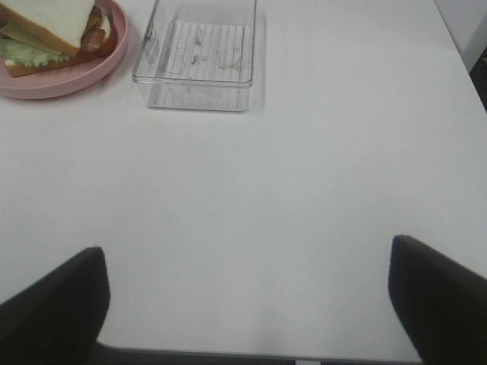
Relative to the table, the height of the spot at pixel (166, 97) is 0.016 metres.
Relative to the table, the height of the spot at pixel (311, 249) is 0.000 metres.
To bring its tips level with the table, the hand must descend 0.211 metres.
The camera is 0.327 metres above the table.
